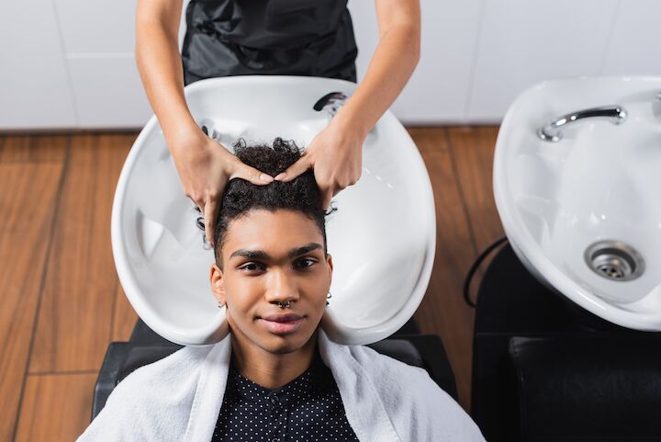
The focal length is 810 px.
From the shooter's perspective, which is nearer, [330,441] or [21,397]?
[330,441]

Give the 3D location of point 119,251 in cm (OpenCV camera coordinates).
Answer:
(-33, 5, 129)

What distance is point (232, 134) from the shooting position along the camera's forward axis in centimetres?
153

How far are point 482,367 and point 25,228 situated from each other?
1.41 metres

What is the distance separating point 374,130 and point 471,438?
575mm

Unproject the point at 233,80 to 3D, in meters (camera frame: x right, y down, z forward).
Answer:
(-0.18, -0.27, 1.55)

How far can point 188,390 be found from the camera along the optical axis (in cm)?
127

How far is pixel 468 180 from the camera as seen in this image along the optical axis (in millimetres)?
2500

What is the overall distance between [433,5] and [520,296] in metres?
0.90

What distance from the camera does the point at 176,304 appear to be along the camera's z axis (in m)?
1.32

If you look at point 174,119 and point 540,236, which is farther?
point 540,236

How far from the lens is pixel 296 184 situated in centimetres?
116

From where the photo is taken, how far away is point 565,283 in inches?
51.9

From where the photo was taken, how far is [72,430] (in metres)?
1.90

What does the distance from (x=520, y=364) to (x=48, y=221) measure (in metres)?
1.50

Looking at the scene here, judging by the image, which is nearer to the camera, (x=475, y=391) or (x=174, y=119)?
(x=174, y=119)

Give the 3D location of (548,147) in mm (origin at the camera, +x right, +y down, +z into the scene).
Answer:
(414, -140, 1549)

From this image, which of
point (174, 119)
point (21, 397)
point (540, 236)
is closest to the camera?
point (174, 119)

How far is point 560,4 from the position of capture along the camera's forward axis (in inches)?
88.4

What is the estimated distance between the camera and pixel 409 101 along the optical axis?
8.20 ft

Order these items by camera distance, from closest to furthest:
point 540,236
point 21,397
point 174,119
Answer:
1. point 174,119
2. point 540,236
3. point 21,397

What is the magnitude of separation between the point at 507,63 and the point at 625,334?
111 centimetres

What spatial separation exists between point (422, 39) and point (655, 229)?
102 cm
